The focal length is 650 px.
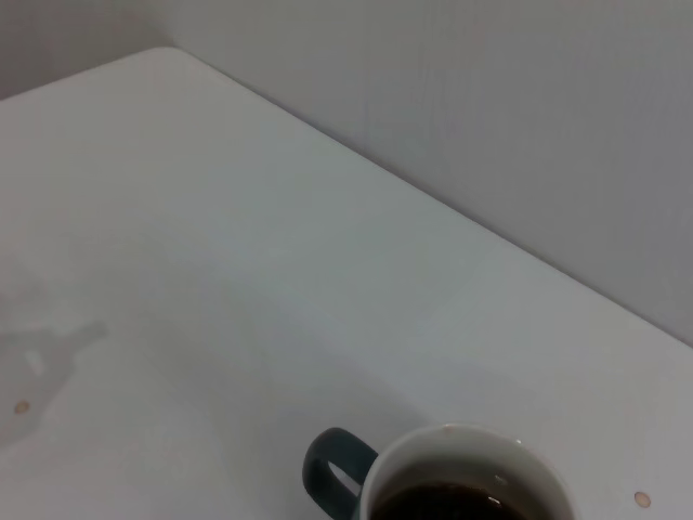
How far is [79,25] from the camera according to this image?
78.9cm

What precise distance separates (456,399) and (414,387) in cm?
2.5

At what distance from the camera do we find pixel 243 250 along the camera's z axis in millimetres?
459

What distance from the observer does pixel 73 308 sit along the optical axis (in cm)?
41.6

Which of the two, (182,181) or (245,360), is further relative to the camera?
(182,181)

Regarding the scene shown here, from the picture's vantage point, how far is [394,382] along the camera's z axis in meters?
0.380

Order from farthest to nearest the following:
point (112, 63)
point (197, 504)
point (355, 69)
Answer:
1. point (112, 63)
2. point (355, 69)
3. point (197, 504)

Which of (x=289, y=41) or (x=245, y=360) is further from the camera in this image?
(x=289, y=41)

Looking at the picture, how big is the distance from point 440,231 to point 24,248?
29.1cm

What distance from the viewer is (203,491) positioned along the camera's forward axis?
33.0 centimetres

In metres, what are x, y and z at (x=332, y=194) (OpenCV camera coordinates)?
(-0.016, -0.052, 0.507)

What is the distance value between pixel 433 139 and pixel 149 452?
282 mm

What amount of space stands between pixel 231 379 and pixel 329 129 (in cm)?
26.4

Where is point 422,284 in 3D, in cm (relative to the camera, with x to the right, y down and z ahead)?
(4.6, 1.5, 43.9)

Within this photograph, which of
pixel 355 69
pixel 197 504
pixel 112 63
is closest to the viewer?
pixel 197 504

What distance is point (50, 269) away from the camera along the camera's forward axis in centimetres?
44.1

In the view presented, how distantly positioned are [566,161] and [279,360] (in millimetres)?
211

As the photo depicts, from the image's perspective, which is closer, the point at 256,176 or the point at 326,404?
the point at 326,404

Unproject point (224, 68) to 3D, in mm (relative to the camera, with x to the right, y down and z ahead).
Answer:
(-124, -185, 632)

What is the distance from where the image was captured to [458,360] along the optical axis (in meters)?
0.394

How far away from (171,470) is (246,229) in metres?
0.191

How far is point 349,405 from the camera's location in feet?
1.209

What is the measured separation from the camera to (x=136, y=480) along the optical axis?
13.14 inches
